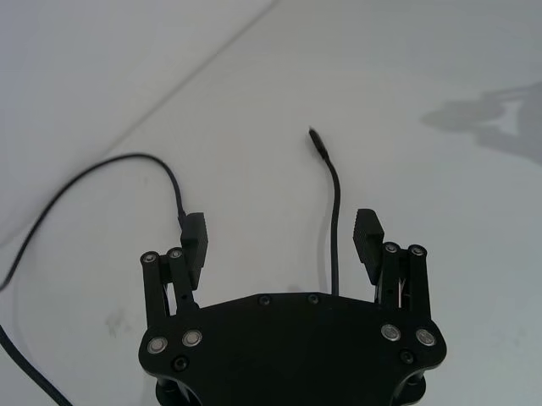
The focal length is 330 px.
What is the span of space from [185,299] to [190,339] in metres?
0.032

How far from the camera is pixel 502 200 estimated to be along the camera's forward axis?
0.817ft

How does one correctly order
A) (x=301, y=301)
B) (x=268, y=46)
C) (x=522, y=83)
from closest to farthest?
(x=301, y=301)
(x=522, y=83)
(x=268, y=46)

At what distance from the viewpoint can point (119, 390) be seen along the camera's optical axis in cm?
24.8

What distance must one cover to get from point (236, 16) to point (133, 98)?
19.6 cm

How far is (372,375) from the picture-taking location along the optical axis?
0.091 m

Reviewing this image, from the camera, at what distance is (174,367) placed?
97mm

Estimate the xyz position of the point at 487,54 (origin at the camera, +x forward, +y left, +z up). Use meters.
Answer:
(0.334, -0.220, 0.152)

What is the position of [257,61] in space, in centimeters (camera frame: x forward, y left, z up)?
(43.5, 1.6, 18.8)

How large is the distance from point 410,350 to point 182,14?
50.0 cm

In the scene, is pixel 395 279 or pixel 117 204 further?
pixel 117 204

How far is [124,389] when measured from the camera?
24.8cm

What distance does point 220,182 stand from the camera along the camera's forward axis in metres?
0.334

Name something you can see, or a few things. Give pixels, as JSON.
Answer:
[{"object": "cord", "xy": [336, 220]}]

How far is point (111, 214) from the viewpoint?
354mm

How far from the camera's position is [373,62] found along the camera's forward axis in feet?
1.234
